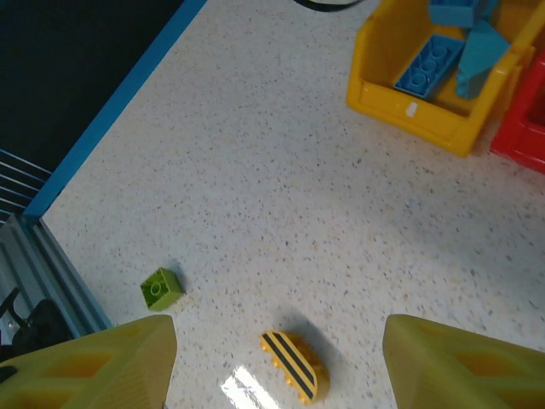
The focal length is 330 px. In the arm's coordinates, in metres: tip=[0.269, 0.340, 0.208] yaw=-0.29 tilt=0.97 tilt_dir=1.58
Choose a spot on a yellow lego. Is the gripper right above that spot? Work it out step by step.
Yellow lego: pixel (300, 362)
Where the gripper would land: (381, 353)
Error right in the picture: about -0.055 m
Error up in the picture: about -0.006 m
Picture right, in the arm's axes = (cos(yaw), sin(yaw)) = (cos(-0.29), sin(-0.29)) = (0.958, -0.286)
Picture up, in the arm's axes = (-sin(yaw), cos(yaw)) = (0.286, 0.958)
Move = error right * picture right + error up * picture up = -0.055 * (0.958, -0.286) + (-0.006) * (0.286, 0.958) = (-0.054, 0.010) m
Target = tip + move = (0.269, 0.340) + (-0.054, 0.010) = (0.215, 0.350) m
Distance to move = sqrt((-0.054)^2 + 0.010^2) = 0.055 m
Lined up (within 0.02 m)? 0.055 >= 0.02, so no
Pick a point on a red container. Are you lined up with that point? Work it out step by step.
Red container: pixel (519, 141)
Where the gripper would land: (381, 353)
Error right in the picture: about 0.119 m
Error up in the picture: about 0.129 m
Picture right, in the arm's axes = (cos(yaw), sin(yaw)) = (cos(-0.29), sin(-0.29)) = (0.958, -0.286)
Picture up, in the arm's axes = (-sin(yaw), cos(yaw)) = (0.286, 0.958)
Move = error right * picture right + error up * picture up = 0.119 * (0.958, -0.286) + 0.129 * (0.286, 0.958) = (0.151, 0.090) m
Target = tip + move = (0.269, 0.340) + (0.151, 0.090) = (0.420, 0.430) m
Distance to move = sqrt(0.151^2 + 0.090^2) = 0.176 m
Lined up (within 0.02 m)? 0.176 >= 0.02, so no
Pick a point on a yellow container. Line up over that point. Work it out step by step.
Yellow container: pixel (398, 29)
Where the gripper would land: (381, 353)
Error right in the picture: about 0.061 m
Error up in the picture: about 0.263 m
Picture right, in the arm's axes = (cos(yaw), sin(yaw)) = (cos(-0.29), sin(-0.29)) = (0.958, -0.286)
Picture up, in the arm's axes = (-sin(yaw), cos(yaw)) = (0.286, 0.958)
Move = error right * picture right + error up * picture up = 0.061 * (0.958, -0.286) + 0.263 * (0.286, 0.958) = (0.134, 0.235) m
Target = tip + move = (0.269, 0.340) + (0.134, 0.235) = (0.403, 0.575) m
Distance to move = sqrt(0.134^2 + 0.235^2) = 0.271 m
Lined up already (within 0.02 m)? 0.271 >= 0.02, so no
